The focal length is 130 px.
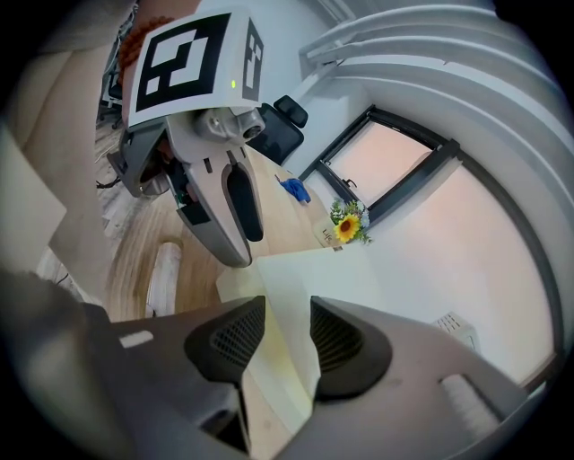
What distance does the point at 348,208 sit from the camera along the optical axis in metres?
0.417

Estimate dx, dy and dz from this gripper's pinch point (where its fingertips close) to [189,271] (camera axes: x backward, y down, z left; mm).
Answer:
(-36, -1, 114)

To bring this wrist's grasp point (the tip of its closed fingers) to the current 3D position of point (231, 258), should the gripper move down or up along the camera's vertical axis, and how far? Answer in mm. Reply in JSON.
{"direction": "up", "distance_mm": 30}

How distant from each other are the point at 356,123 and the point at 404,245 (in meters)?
1.234

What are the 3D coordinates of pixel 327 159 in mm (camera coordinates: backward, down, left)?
(-1319, -754, -434)

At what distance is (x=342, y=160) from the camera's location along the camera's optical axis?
4.033 ft

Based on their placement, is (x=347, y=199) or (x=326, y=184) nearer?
(x=347, y=199)

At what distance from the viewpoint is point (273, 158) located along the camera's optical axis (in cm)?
123.9

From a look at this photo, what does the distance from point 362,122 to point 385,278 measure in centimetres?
141.6

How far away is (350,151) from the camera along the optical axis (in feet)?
3.842

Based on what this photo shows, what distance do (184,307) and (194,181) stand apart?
137mm

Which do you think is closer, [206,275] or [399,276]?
[206,275]

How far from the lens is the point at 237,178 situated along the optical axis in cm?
13.5

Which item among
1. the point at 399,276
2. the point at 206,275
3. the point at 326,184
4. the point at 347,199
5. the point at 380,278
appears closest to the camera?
the point at 206,275

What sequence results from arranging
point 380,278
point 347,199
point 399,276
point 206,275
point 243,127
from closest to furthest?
point 243,127 < point 206,275 < point 399,276 < point 380,278 < point 347,199

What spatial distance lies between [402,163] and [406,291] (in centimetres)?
91.6

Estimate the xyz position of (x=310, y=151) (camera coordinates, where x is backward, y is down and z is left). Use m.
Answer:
(-1.286, -0.820, -0.246)

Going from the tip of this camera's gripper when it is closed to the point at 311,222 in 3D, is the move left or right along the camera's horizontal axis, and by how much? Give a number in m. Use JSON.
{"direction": "right", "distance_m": 0.102}

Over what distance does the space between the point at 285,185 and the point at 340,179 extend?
819 millimetres

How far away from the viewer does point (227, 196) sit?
9.2cm

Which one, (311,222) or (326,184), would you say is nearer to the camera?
(311,222)

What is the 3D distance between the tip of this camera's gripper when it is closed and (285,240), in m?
0.219

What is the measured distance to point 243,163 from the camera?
132 millimetres

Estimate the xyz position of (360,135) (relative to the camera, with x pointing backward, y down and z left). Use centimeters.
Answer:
(-109.6, -95.2, -74.1)

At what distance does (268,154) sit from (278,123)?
11.67 inches

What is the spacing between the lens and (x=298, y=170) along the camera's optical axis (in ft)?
4.690

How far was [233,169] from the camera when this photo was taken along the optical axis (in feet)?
0.403
